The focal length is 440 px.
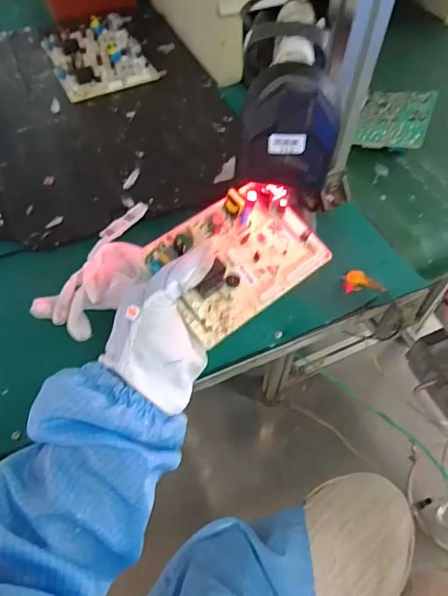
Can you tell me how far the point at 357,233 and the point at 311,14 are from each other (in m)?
0.22

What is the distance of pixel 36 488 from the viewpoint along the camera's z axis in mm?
295

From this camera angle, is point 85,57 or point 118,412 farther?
point 85,57

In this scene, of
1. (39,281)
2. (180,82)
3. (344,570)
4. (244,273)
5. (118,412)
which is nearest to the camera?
(118,412)

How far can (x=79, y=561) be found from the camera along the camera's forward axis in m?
0.31

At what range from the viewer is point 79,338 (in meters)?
0.42

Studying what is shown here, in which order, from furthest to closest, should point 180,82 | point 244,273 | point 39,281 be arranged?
point 180,82 → point 39,281 → point 244,273

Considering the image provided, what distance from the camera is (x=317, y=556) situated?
0.52 meters

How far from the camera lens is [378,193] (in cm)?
54.3

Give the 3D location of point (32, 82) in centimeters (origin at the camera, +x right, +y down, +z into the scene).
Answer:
(-29.7, -33.5, 68.1)

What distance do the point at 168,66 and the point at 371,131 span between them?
0.34m

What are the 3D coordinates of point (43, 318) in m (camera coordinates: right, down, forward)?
(-0.178, 0.020, 0.432)

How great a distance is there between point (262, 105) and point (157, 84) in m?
0.43

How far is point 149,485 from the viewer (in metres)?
0.29

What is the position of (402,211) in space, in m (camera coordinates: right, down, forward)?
(0.214, -0.103, 0.524)

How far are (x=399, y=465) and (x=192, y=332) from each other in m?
0.94

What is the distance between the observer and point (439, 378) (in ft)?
1.60

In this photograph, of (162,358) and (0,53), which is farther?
(0,53)

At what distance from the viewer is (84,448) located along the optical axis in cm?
29.7

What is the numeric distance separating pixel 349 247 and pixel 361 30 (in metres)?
0.21

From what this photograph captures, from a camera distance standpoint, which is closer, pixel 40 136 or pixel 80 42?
pixel 40 136

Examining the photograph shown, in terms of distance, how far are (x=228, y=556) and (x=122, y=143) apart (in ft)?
1.79

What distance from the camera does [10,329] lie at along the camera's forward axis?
1.368ft
